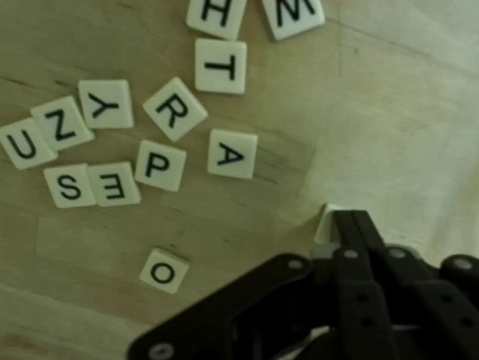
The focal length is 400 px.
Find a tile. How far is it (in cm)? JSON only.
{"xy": [173, 107], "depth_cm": 15.5}
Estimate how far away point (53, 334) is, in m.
0.21
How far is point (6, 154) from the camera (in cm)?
17.0
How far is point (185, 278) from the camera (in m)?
0.19
